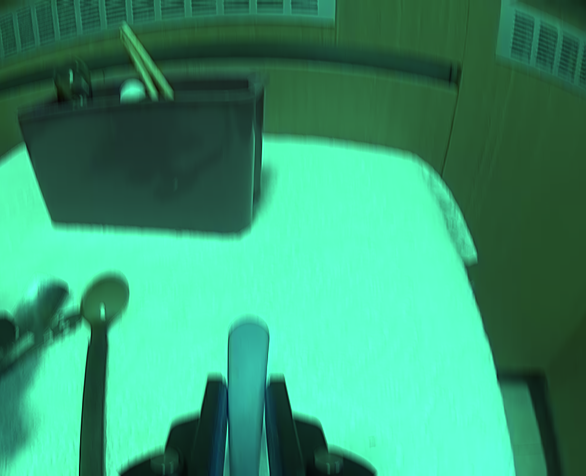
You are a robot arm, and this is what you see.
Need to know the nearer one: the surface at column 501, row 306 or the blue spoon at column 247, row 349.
The blue spoon at column 247, row 349.
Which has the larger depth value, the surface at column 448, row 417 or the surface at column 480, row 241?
The surface at column 480, row 241.
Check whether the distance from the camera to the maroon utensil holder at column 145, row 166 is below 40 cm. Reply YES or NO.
YES.
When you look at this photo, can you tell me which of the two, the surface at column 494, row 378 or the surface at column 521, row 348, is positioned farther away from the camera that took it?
The surface at column 521, row 348.
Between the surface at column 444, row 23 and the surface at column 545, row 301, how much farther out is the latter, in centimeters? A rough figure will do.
Roughly 20 cm.
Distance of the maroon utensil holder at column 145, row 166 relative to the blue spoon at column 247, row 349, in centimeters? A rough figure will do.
Roughly 16 cm.
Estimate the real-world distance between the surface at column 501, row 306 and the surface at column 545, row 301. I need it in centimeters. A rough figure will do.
Roughly 9 cm.
